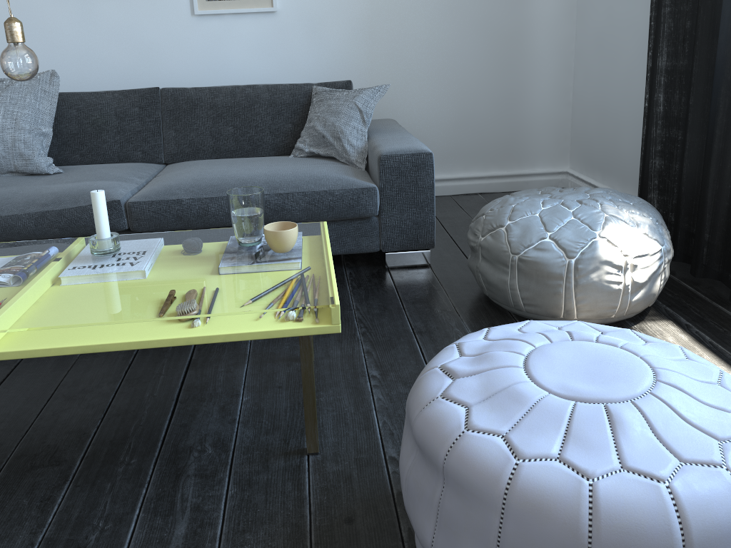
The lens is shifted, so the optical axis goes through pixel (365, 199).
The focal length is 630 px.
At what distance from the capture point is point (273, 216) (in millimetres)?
2410

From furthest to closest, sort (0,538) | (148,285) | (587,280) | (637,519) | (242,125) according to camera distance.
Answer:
(148,285)
(242,125)
(587,280)
(0,538)
(637,519)

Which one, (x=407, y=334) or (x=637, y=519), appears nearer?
(x=637, y=519)

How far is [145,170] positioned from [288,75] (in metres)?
0.99

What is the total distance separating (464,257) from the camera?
2.67m

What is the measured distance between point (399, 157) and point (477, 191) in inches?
54.2

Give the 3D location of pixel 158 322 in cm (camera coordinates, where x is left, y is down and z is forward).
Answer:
(44, 26, 133)

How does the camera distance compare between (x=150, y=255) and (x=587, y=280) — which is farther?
(x=150, y=255)

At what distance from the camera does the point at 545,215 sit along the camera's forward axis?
202 cm

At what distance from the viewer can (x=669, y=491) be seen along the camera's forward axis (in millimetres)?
808

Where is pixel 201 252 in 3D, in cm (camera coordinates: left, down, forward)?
(282, 93, 1080)

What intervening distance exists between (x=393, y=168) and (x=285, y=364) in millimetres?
924

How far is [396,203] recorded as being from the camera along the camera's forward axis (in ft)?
8.15

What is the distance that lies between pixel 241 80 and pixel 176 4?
508 mm

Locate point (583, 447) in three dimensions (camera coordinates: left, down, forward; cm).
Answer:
(-30, 35, 88)

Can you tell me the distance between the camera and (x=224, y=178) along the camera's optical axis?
8.28 ft

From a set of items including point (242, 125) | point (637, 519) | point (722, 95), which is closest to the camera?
point (637, 519)

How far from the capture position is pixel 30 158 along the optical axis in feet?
8.90

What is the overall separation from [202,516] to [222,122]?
2.08m

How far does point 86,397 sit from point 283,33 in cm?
223

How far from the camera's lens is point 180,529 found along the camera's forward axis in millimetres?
1236

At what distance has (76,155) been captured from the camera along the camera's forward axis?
9.84 feet
